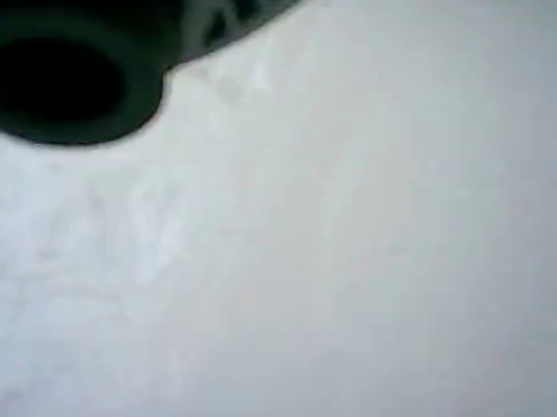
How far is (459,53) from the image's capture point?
0.679 ft

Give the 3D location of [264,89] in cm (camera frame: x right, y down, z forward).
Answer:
(-0.6, -4.6, 21.0)

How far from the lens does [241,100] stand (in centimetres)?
21.1

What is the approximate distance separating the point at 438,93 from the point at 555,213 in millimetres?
72

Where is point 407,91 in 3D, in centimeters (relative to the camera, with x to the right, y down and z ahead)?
(5.0, -4.6, 21.1)

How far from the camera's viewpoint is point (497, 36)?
205 millimetres

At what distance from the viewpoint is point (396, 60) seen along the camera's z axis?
208mm

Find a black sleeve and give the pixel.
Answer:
(55, 73)

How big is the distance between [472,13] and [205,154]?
11.5cm

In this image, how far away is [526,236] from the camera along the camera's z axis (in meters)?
0.227

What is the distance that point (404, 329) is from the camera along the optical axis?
0.239 metres

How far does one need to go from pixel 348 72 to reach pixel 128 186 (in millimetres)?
99

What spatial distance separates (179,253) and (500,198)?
0.447ft

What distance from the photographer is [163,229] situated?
0.225 metres

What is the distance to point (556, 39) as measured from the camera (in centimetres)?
20.5
